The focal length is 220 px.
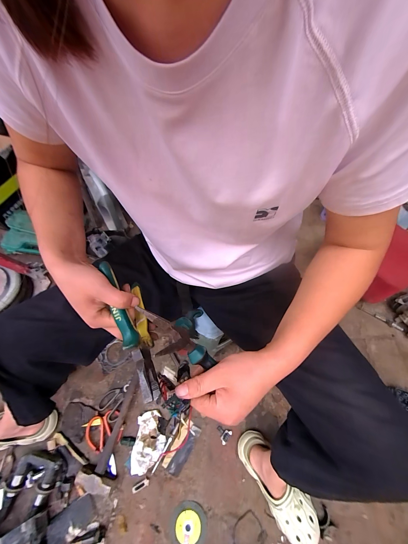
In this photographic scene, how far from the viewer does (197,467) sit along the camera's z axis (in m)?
0.628

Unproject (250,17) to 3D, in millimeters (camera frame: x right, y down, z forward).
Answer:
(26, -144, 121)

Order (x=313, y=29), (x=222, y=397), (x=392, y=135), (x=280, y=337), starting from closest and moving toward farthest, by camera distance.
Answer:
(x=313, y=29)
(x=392, y=135)
(x=222, y=397)
(x=280, y=337)

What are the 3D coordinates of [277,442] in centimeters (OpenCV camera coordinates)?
(17.2, 39.8, 50.3)

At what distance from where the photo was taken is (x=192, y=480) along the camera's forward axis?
0.621 m

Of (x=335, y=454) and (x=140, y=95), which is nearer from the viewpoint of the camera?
(x=140, y=95)

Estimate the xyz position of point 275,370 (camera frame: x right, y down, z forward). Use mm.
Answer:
(82, 112, 245)

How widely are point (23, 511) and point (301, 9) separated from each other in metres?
1.053

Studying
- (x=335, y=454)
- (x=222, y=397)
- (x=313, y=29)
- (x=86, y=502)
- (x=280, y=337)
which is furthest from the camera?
(x=86, y=502)

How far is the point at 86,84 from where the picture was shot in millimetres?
179

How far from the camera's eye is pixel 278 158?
0.587 feet

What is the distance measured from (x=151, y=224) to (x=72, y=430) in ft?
2.419

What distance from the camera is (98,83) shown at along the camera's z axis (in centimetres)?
17.7

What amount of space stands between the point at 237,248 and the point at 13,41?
299 millimetres

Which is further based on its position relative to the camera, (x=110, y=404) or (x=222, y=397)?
(x=110, y=404)

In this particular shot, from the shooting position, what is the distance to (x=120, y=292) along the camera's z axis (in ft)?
0.887

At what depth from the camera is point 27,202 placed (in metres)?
0.320

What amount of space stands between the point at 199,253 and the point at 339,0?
0.268 m

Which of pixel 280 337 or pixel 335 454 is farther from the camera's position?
pixel 335 454

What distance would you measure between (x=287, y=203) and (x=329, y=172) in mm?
46

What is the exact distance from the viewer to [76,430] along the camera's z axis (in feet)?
2.189

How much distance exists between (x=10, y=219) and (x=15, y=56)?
3.710ft

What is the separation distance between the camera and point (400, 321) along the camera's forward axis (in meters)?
0.856
